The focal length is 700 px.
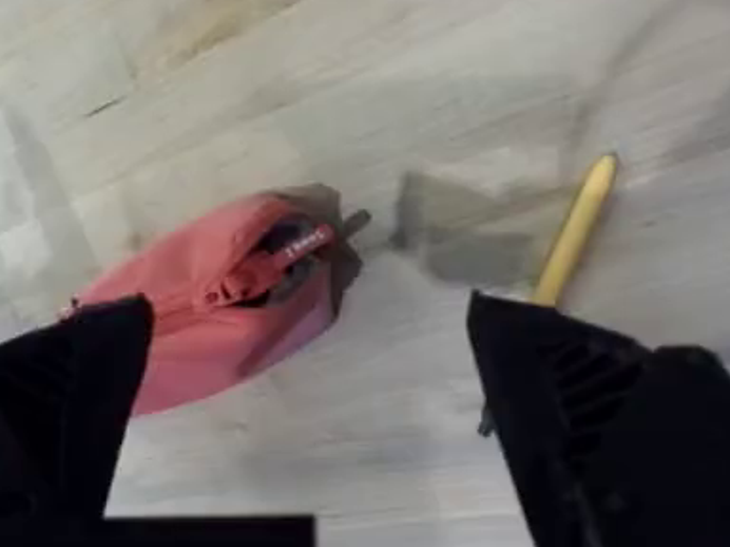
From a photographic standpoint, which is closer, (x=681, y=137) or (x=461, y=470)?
(x=681, y=137)

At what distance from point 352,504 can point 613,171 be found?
22.9 cm

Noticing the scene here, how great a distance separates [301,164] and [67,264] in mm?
189

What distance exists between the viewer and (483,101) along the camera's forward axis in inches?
12.94

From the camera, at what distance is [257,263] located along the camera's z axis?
312 mm

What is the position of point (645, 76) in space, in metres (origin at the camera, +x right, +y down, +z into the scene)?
(0.117, -0.083, 0.303)

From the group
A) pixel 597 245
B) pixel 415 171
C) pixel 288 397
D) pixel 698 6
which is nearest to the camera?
pixel 698 6

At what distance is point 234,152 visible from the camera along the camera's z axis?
0.38m

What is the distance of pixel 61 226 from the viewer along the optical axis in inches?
17.48

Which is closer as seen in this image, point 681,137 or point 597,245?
point 681,137

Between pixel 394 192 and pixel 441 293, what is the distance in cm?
5.6

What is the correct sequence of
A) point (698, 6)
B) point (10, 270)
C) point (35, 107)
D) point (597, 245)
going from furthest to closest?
point (10, 270), point (35, 107), point (597, 245), point (698, 6)

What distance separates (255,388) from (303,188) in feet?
0.41

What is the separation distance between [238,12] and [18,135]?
18.7 centimetres

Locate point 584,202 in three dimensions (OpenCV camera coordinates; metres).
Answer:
(0.095, -0.031, 0.314)

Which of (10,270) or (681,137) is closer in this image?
(681,137)

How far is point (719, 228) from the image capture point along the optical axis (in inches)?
11.98

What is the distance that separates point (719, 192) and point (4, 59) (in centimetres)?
41.9

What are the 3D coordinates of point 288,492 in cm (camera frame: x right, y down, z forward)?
(-4.7, 13.2, 41.6)

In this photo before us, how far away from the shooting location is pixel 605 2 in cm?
30.2

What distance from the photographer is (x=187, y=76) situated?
38.6cm

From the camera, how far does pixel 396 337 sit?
36.9 cm

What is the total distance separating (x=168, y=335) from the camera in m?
0.32
